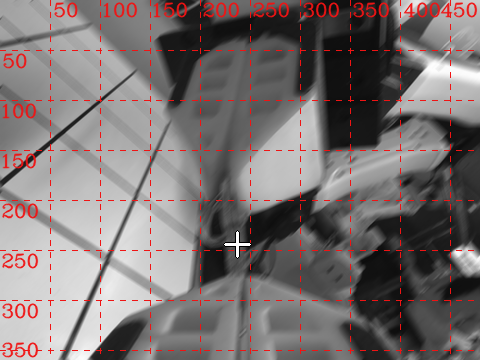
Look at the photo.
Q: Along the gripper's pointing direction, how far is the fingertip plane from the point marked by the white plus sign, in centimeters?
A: 0.7 cm.
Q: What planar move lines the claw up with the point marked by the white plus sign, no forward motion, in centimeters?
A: Left by 0.2 cm and up by 1.2 cm.
